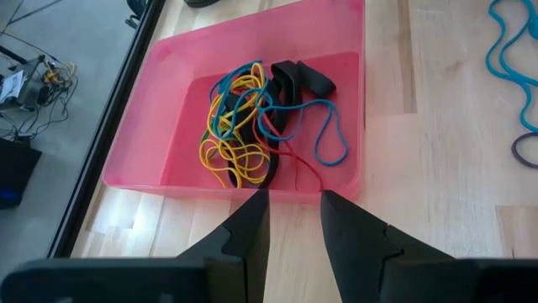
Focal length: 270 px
### Gripper-to-bright pink translucent bin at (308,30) alignment offset, please. Answer in centimetres. Return JSON. Count right and up as positive.
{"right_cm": 2.7, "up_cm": 7.9}

### Robot self-check: advance 12 cm in gripper direction; still short of the bright pink translucent bin? Return JSON.
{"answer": true}

